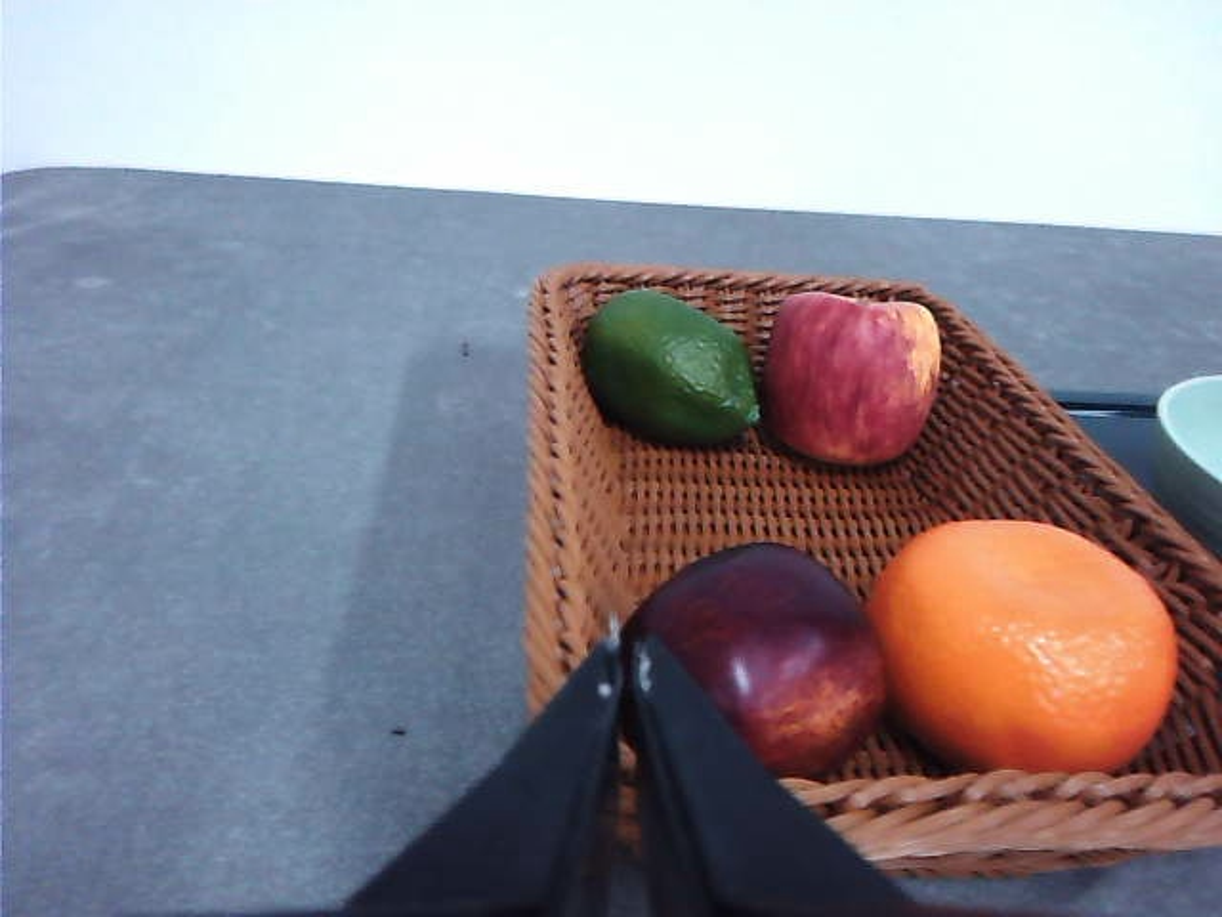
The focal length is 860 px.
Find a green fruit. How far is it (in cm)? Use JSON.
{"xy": [669, 371], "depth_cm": 35.0}
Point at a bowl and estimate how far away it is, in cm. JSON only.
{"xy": [1190, 405], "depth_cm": 36.9}
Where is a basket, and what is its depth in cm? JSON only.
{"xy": [625, 507], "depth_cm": 33.6}
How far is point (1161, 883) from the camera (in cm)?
23.4
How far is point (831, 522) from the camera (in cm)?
34.3
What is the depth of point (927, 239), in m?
0.697
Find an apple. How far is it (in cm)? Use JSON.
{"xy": [850, 367], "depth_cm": 33.5}
